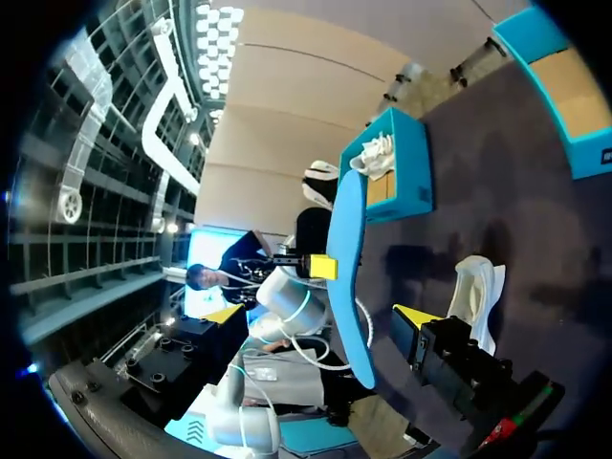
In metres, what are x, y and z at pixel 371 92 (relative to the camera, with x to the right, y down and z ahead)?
(0.604, -1.668, 1.865)

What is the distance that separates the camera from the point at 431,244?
1.599 feet

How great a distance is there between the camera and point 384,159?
62.3cm

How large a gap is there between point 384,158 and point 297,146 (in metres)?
1.726

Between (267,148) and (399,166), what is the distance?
1.887 meters

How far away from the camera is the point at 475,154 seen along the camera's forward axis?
35.1 centimetres

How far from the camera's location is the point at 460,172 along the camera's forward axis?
402 millimetres

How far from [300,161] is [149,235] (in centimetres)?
573.4

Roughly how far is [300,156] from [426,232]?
190.2cm

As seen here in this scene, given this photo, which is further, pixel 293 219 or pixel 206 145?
pixel 206 145

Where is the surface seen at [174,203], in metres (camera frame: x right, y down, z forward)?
(-4.587, -1.013, 5.116)

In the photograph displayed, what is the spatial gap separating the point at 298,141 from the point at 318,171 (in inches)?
24.35

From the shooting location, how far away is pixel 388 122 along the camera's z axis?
1.774ft

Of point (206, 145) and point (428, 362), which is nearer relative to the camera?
point (428, 362)

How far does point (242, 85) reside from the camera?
164.2 centimetres

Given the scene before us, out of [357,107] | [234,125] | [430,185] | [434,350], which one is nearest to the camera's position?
[434,350]

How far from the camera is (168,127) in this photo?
13.001ft

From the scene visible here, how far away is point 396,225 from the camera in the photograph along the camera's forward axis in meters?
0.647

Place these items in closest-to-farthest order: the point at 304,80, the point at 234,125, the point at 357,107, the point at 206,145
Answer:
the point at 304,80
the point at 234,125
the point at 357,107
the point at 206,145

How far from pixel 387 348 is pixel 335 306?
1.659 feet

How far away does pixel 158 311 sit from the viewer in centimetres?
484.7

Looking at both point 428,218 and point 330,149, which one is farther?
point 330,149

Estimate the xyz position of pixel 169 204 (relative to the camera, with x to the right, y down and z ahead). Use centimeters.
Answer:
(-477.9, -99.2, 507.7)
